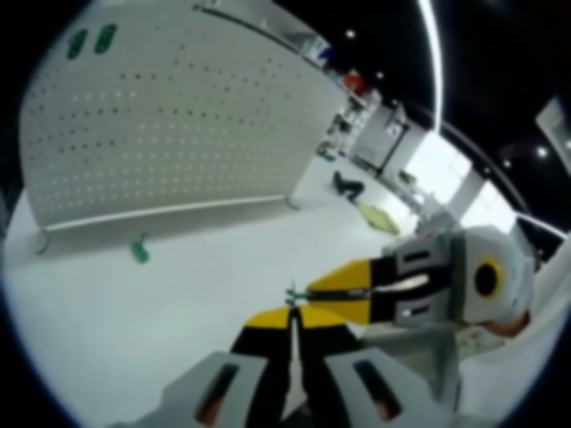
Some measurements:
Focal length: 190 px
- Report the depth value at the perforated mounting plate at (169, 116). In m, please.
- Close to 0.218 meters.
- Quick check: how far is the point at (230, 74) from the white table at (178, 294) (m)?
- The distance is about 0.353 meters.
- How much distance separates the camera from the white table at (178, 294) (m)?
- Looks like 0.227 meters.
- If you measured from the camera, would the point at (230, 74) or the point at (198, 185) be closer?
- It's the point at (230, 74).
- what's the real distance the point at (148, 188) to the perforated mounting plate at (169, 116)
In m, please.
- Estimated: 0.139 meters.
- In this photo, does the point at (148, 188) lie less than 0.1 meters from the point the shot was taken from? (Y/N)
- N
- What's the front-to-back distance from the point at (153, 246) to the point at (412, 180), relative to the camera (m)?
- By about 2.946 meters.
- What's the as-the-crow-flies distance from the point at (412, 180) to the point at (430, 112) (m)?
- approx 2.356 meters
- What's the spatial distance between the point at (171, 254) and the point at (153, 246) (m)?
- About 0.038 meters apart.
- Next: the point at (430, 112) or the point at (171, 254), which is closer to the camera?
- The point at (171, 254).
